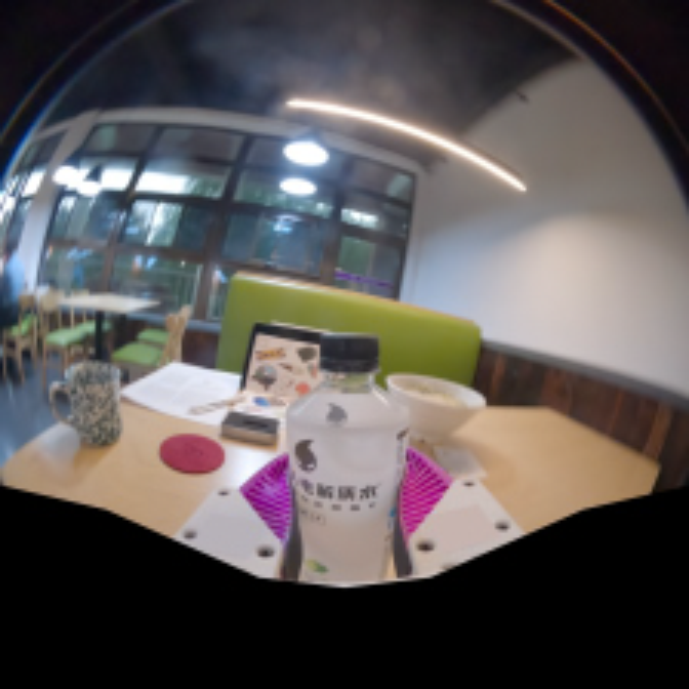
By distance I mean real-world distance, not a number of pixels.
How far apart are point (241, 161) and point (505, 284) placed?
2796mm

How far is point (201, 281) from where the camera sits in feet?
7.621

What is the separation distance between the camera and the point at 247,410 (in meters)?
0.459

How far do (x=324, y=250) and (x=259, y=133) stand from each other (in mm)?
1689

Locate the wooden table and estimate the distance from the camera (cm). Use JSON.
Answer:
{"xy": [555, 462], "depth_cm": 38.5}

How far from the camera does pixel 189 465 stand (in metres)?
0.254

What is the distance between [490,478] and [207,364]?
216.0 centimetres

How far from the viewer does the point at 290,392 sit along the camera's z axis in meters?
0.585

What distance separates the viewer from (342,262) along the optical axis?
2.653m

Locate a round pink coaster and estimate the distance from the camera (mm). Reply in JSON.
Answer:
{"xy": [192, 453], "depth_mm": 281}

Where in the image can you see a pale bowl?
(435, 398)

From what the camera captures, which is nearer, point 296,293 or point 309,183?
point 296,293

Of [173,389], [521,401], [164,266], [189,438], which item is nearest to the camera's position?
[189,438]

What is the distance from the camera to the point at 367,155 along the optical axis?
2572 mm

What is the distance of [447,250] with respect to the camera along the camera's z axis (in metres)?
2.018

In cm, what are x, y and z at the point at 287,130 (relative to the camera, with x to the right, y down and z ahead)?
(-67.5, -244.3, 229.9)

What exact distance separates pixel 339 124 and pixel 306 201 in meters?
1.109

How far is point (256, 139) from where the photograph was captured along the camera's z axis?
2249 mm

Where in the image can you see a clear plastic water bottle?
[346,462]

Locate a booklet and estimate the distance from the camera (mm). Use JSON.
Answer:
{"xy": [232, 392], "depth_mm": 529}

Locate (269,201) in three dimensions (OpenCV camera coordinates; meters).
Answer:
(-0.790, -1.450, 2.403)

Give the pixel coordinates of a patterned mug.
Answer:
(90, 401)

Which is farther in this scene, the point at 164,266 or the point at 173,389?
the point at 164,266
